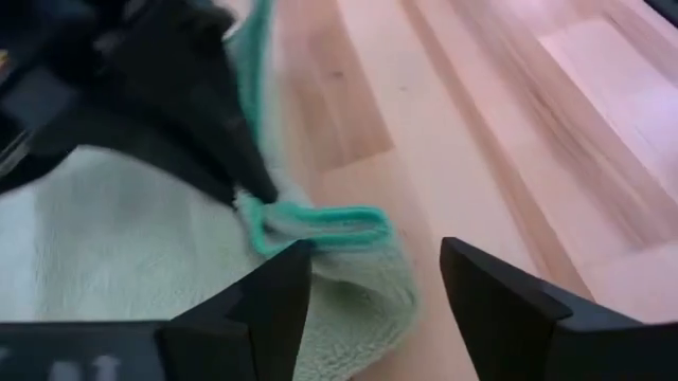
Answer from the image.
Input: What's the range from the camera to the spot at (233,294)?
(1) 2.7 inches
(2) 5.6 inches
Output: 1
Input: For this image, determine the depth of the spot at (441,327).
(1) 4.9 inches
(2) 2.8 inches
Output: 1
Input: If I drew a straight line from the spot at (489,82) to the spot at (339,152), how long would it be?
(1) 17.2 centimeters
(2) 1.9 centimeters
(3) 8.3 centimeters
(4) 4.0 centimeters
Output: 3
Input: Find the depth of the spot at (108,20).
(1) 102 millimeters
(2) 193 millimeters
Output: 1
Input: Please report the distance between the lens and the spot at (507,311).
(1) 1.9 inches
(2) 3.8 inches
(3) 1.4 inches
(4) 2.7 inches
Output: 4
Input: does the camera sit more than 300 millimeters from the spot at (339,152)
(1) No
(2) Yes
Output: 1
